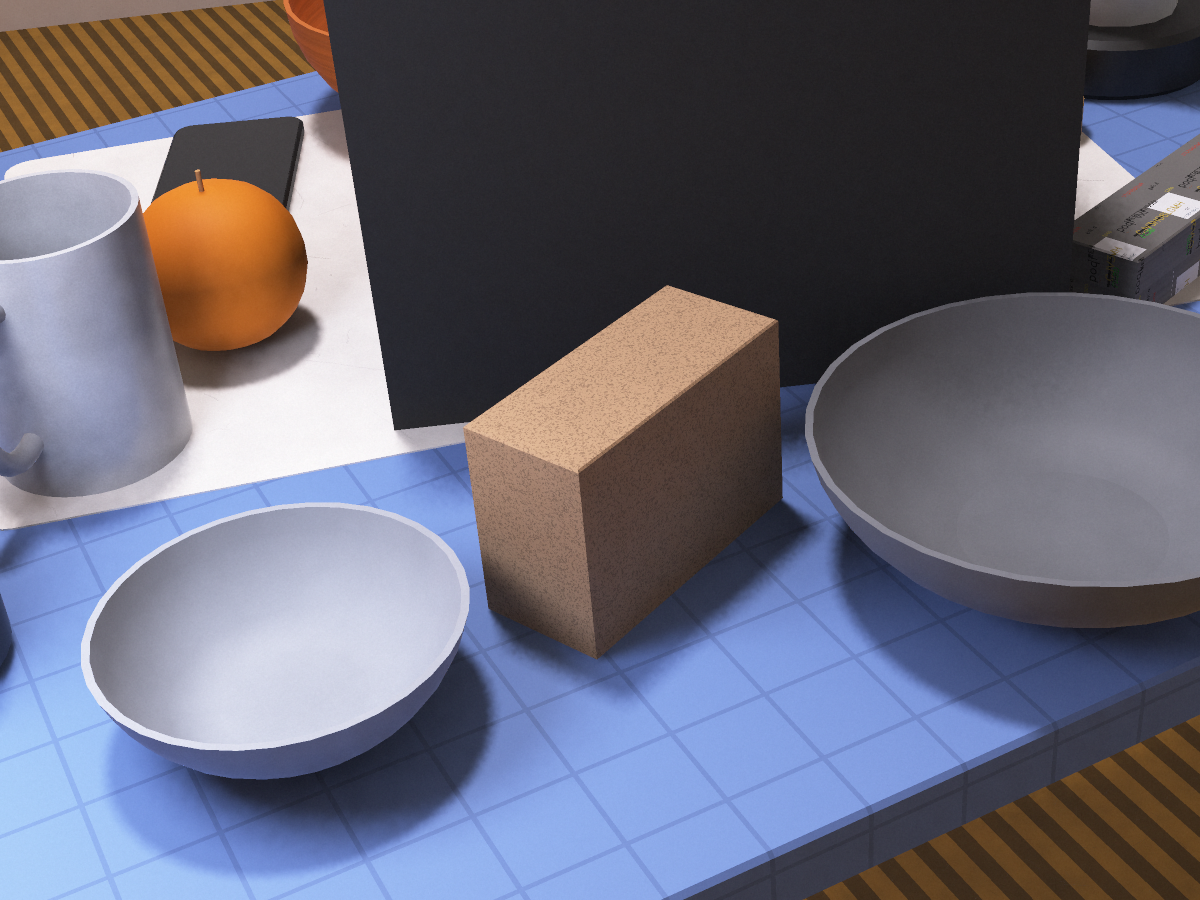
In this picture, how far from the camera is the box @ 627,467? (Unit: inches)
25.8 inches.
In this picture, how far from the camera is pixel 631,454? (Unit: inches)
25.8 inches.
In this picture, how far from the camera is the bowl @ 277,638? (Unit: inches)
27.4 inches.
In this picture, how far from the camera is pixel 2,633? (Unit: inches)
27.4 inches.
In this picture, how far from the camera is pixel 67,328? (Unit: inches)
29.5 inches.
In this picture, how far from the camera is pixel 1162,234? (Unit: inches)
33.1 inches.
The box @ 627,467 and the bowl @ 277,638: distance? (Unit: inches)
6.0 inches.
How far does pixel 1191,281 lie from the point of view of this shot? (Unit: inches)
34.3 inches.
